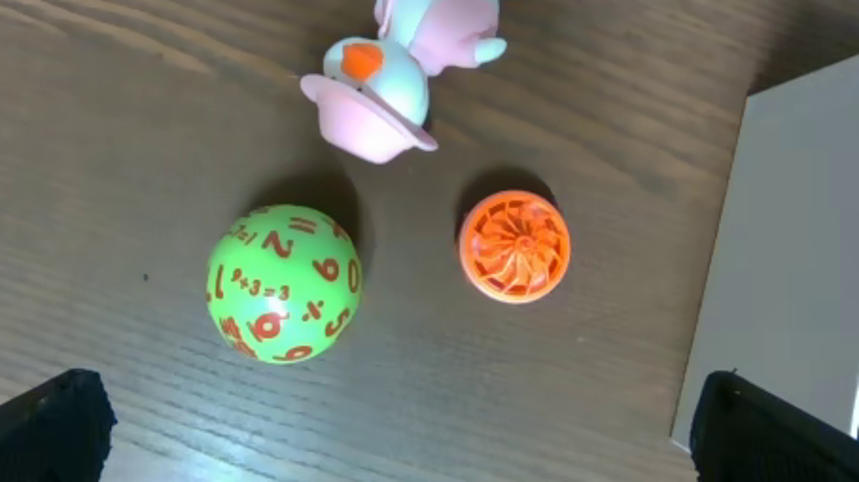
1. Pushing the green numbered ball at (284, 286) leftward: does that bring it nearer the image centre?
no
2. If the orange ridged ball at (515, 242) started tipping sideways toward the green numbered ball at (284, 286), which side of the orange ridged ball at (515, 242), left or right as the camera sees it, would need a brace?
left
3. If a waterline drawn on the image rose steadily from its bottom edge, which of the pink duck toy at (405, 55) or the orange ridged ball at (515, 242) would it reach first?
the orange ridged ball
